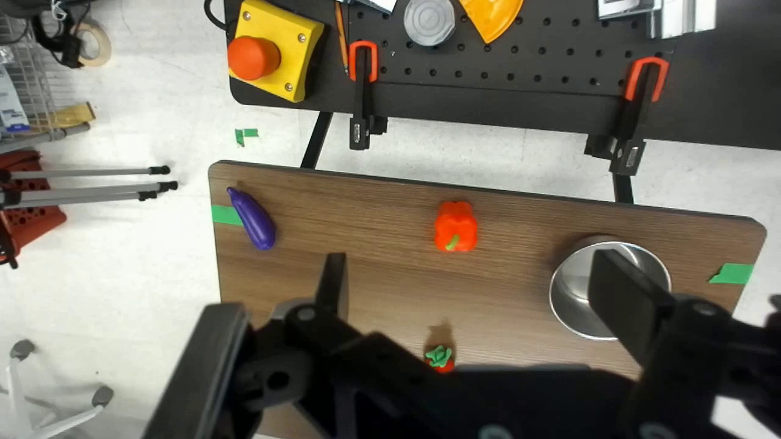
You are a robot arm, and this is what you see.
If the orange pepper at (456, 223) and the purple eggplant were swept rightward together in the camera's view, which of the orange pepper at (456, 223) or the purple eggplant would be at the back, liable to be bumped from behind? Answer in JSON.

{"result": "the purple eggplant"}

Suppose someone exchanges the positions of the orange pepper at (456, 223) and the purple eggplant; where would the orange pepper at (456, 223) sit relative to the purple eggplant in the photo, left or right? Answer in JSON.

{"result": "left"}

